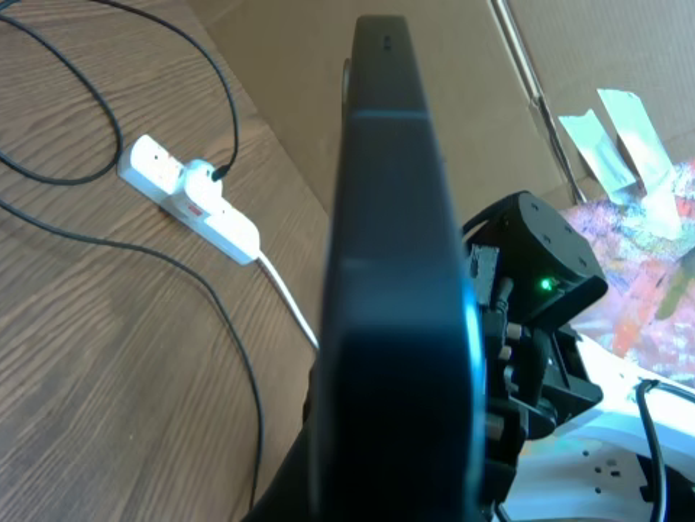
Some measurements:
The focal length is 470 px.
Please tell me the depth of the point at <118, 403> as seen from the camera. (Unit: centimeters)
40.4 centimeters, roughly.
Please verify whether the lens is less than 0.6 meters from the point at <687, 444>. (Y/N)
Y
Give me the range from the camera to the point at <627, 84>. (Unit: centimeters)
I'd estimate 74.8 centimeters.
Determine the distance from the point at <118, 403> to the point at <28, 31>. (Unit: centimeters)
About 38.4 centimeters apart.
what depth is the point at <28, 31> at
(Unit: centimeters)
About 47.3 centimeters.
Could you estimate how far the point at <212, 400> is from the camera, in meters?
0.498 meters.
